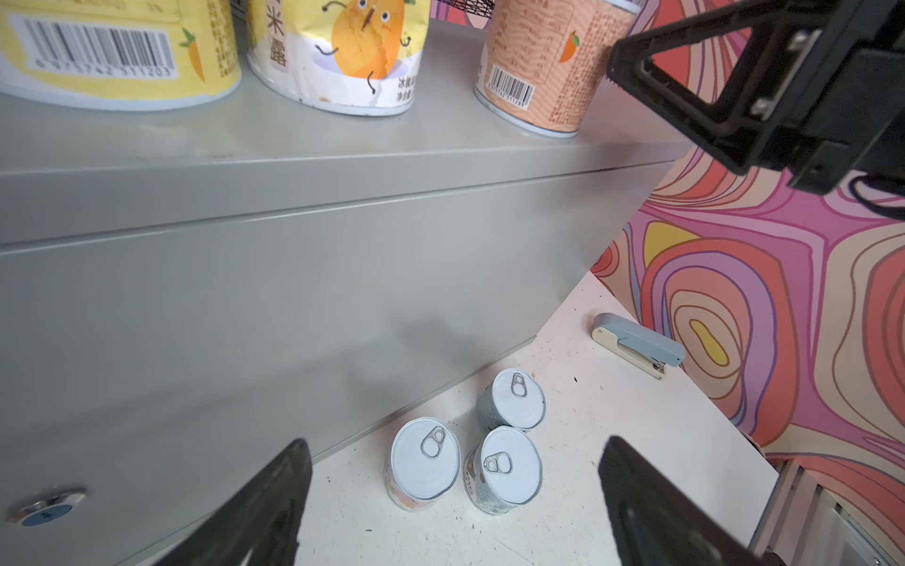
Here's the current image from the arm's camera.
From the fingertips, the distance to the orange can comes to 180 mm.
